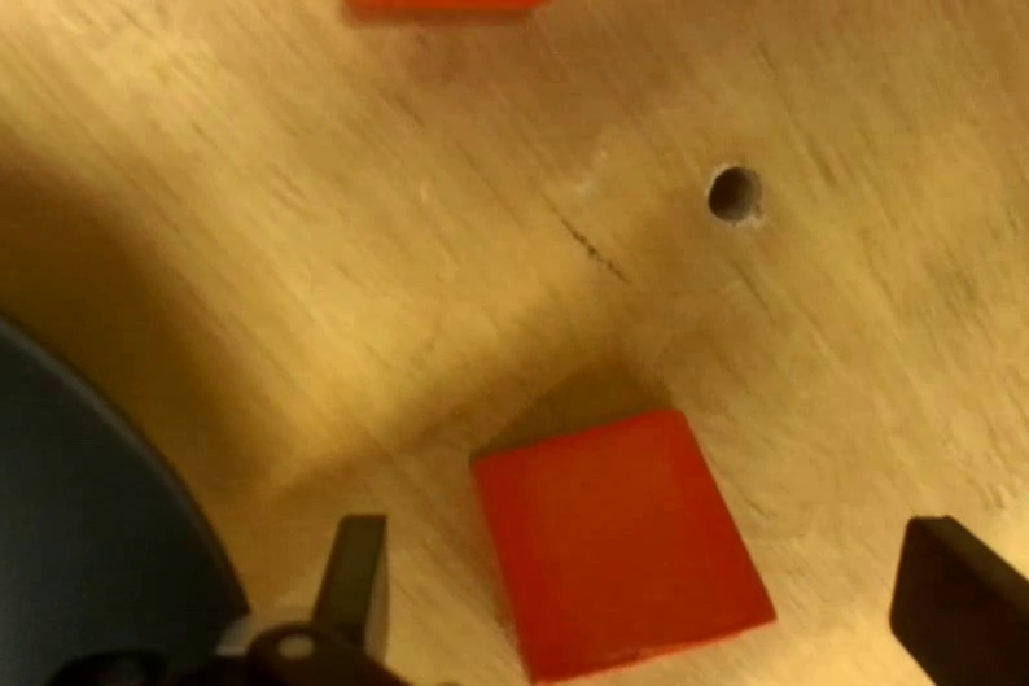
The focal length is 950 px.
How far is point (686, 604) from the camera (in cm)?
14.8
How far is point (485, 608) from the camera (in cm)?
18.7
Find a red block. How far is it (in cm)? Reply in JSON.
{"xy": [629, 579], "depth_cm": 15.2}
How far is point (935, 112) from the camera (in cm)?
16.1
